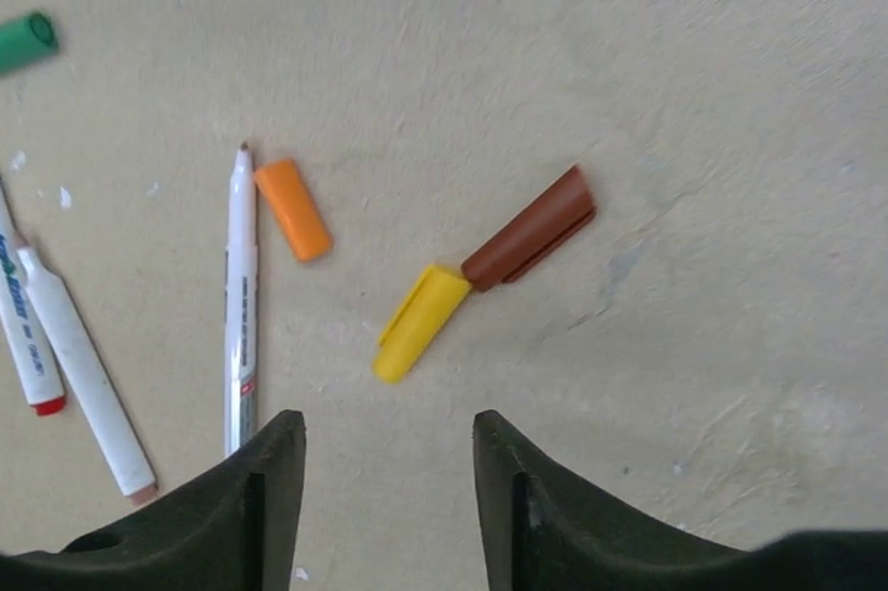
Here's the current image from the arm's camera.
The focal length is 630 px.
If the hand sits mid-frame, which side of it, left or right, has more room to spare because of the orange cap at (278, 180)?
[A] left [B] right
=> [B]
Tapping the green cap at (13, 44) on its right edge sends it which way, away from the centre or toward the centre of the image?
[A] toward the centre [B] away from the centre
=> [B]
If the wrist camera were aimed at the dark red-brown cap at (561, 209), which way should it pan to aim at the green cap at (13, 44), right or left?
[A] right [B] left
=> [B]
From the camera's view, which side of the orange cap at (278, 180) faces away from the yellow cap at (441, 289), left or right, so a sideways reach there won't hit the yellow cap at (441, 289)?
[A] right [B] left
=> [B]
